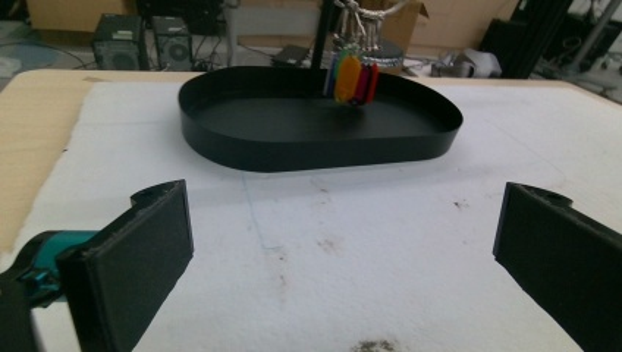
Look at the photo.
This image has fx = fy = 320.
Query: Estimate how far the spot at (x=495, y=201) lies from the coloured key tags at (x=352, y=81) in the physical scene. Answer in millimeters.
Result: That's roughly 186 millimeters.
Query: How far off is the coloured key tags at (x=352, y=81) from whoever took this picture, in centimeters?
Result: Roughly 35.0 centimeters from the viewpoint.
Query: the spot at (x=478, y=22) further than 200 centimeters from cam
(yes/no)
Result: yes
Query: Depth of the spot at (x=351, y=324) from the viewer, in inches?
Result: About 6.9 inches from the camera.
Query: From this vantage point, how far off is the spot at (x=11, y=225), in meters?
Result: Roughly 0.205 meters from the viewpoint.
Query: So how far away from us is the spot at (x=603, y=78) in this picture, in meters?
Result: The depth is 3.247 meters.
